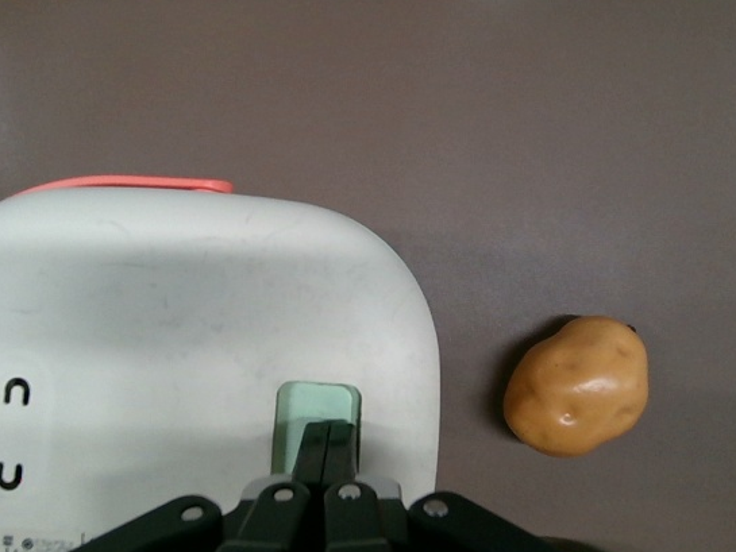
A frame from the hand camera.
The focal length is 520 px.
Measured from the camera, the orange-brown potato at (575, 386) is 287 mm away.
The extra depth of the surface at (45, 116) over the surface at (435, 346) is 173 mm.
Between the surface at (390, 271) and the surface at (265, 39), the lens is nearest to the surface at (390, 271).
From the lens, the surface at (673, 2) is about 346 mm away.
The distance between the camera and the cream lid at (173, 343) comes out to 159 mm.
